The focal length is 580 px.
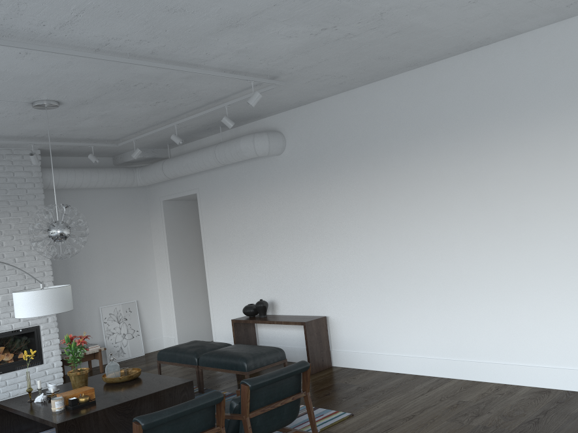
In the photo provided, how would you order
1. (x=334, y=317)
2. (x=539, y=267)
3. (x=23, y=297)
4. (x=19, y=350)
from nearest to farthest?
(x=23, y=297)
(x=539, y=267)
(x=334, y=317)
(x=19, y=350)

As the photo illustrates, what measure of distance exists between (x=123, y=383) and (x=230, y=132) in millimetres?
3858

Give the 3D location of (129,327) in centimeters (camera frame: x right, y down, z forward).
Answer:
(-253, 176, 918)

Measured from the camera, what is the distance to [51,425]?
459 cm

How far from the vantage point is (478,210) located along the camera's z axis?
564cm

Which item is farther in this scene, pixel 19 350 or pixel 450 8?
pixel 19 350

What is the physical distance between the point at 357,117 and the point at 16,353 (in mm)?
5246

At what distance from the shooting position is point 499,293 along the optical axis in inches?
218

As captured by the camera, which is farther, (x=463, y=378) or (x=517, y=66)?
(x=463, y=378)

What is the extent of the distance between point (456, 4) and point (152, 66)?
240 cm

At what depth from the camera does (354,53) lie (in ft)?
17.2

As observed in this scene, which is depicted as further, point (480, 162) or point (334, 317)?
point (334, 317)

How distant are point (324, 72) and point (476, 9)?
1.68 metres

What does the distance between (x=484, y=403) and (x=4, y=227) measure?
609 centimetres

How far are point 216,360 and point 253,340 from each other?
1.69m

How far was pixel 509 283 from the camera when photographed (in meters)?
5.48

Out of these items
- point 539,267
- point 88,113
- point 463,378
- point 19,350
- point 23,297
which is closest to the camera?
point 23,297

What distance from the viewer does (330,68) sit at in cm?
563

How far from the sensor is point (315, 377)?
6.60 m

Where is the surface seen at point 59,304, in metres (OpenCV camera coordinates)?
(-1.78, 0.68, 4.47)

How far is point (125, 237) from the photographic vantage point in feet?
30.7

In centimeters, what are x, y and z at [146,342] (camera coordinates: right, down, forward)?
(-232, 206, 942)

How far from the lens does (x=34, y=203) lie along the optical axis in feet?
25.6
